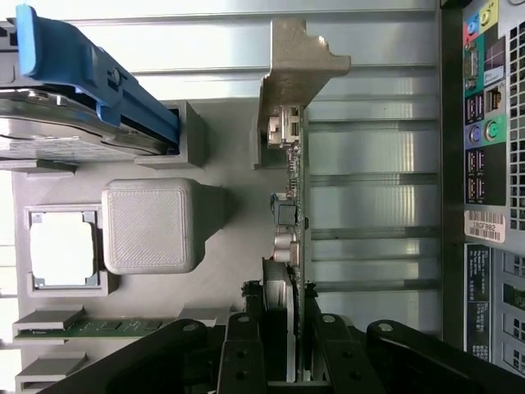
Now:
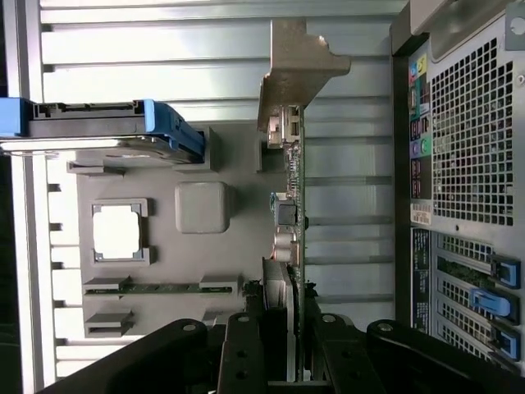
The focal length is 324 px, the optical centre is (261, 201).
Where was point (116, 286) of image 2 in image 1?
[60, 325]
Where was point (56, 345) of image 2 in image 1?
out of view
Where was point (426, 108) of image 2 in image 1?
[496, 75]
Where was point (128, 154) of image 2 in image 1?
[42, 134]
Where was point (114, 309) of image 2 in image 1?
[62, 352]
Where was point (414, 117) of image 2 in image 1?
[473, 91]
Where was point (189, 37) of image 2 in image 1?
out of view
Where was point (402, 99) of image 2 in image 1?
[453, 68]
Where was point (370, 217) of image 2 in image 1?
[406, 229]
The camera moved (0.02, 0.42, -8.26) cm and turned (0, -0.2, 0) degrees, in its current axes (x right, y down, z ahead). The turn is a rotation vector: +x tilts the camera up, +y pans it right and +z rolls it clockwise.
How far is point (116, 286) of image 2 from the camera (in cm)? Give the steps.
Same point in image 1: (60, 325)
Lens distortion: small
Corrected for the turn = (60, 325) rotated by (0, 0.2, 0) degrees = (62, 325)
Shift in x = 62 - 116 = -54 px
Pixels from centre = 62 - 261 = -199 px
Depth = (focal length * move right - pixels from centre * move ahead) / shift = (324 * 0.02 - (-199) * (-8.26)) / (-54) = (6.48 - 1643.74) / (-54) = -1637.26 / (-54) = 30.3 cm
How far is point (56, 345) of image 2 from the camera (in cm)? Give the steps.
Same point in image 1: out of view, so can't triangulate
Estimated depth: about 33.5 cm
